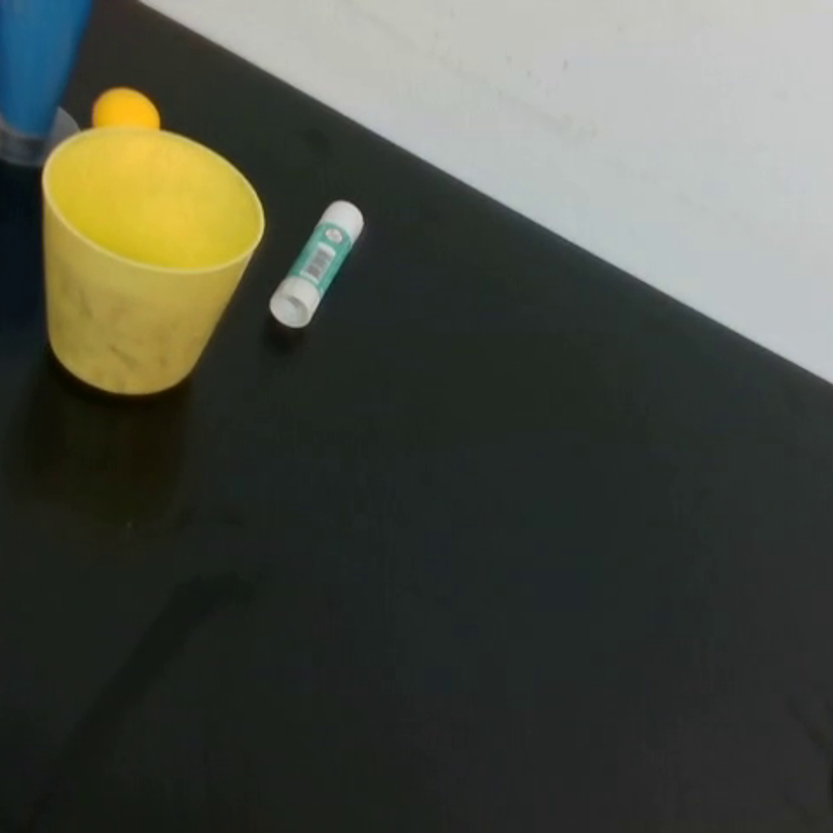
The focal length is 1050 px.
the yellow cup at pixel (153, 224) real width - 0.07 metres.
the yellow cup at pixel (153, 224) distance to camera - 0.44 metres.
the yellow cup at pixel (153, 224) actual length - 0.10 metres.
